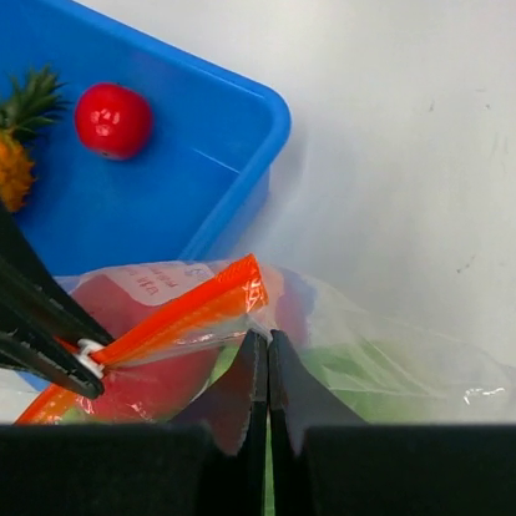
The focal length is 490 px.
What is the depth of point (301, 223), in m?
0.516
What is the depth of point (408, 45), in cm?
57.1
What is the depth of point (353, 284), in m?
0.488
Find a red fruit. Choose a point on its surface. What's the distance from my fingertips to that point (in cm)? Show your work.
Where the fingertips would meet: at (268, 340), depth: about 14.9 cm
Red fruit: at (112, 115), depth: about 50.2 cm
Ahead = object depth - fingertip depth = 50.2 - 14.9 = 35.3 cm
Right of the fingertips: about -16.5 cm
Down from the fingertips: about -18.6 cm
Total distance = sqrt(ahead^2 + right^2 + down^2) = sqrt(35.3^2 + (-16.5)^2 + (-18.6)^2) = 43.2 cm
